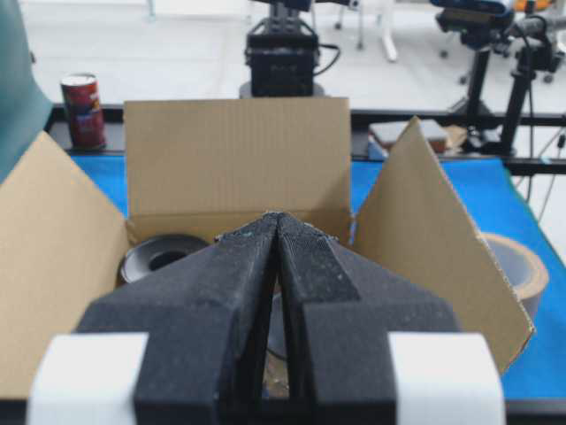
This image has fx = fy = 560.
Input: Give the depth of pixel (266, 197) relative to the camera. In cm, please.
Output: 49.5 centimetres
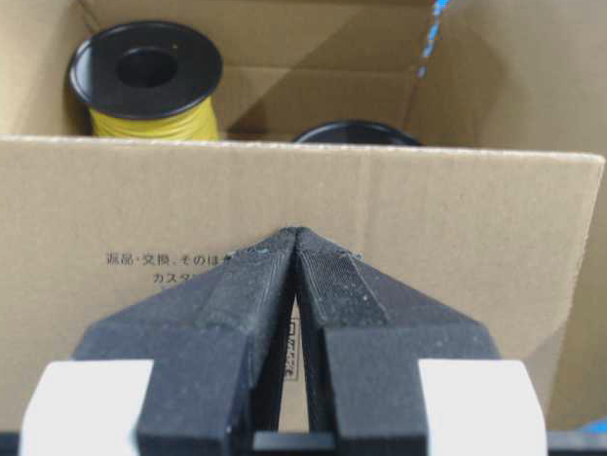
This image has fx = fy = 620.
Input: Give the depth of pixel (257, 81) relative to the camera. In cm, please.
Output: 38.4 centimetres
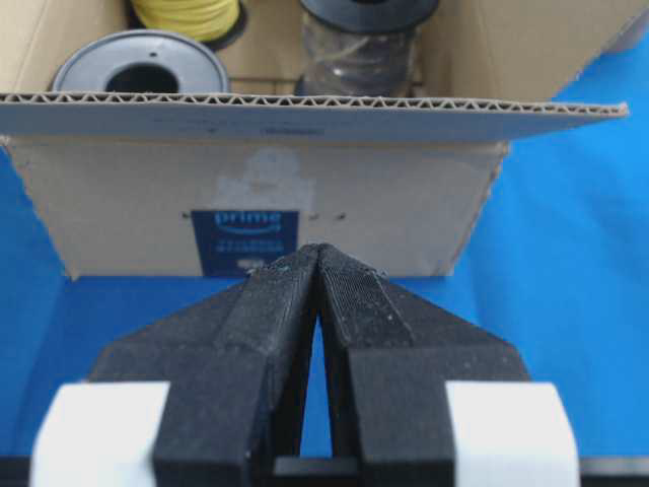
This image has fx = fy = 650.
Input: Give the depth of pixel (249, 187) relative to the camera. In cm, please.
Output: 28.9 centimetres
